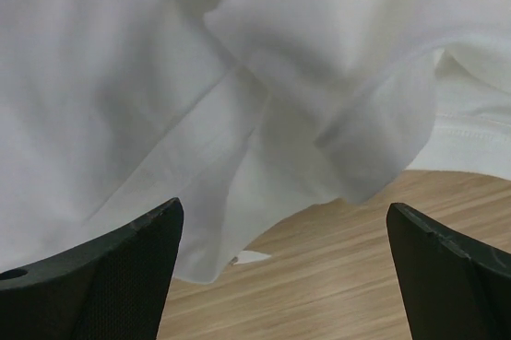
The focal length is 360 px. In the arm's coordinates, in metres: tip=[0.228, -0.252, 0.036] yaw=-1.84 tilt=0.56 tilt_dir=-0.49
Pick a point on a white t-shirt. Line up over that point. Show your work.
White t-shirt: at (243, 118)
Spot straight below the gripper: (281, 189)
Offset right in the picture ≈ -0.016 m
Offset up in the picture ≈ 0.035 m
Picture right, in the arm's axes = (cos(yaw), sin(yaw)) = (cos(-1.84), sin(-1.84)) = (-0.266, -0.964)
Picture up, in the arm's axes = (-sin(yaw), cos(yaw)) = (0.964, -0.266)
Move = offset right × picture right + offset up × picture up = -0.016 × (-0.266, -0.964) + 0.035 × (0.964, -0.266) = (0.038, 0.006) m
Target = tip + move = (0.228, -0.252) + (0.038, 0.006) = (0.266, -0.246) m
Distance to move = √(0.038² + 0.006²) = 0.038 m
Lined up before the move (within 0.02 m)? 0.038 ≥ 0.02, so no
